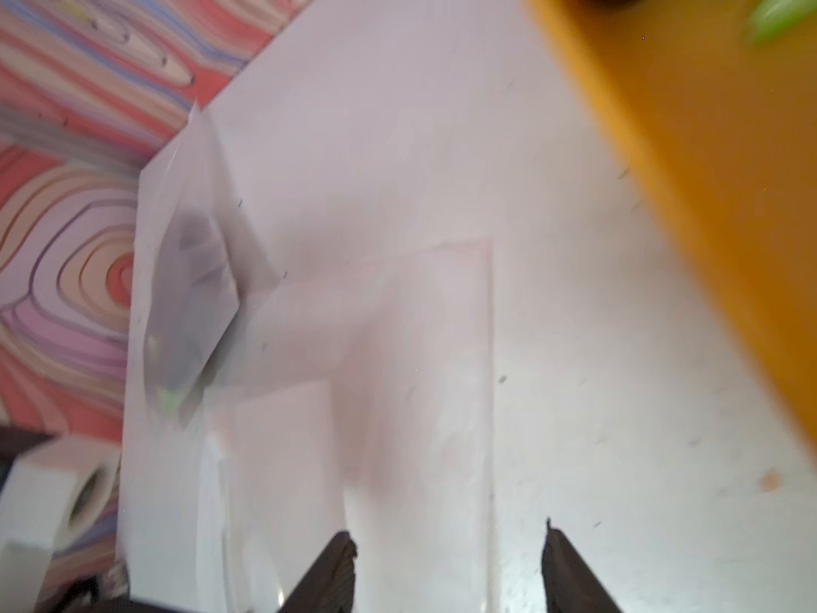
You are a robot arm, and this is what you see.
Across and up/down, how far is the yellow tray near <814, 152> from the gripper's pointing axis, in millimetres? The gripper should go 136 mm to the right and 82 mm up.
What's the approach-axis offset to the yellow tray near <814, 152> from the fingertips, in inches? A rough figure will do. That'd be 4 in.
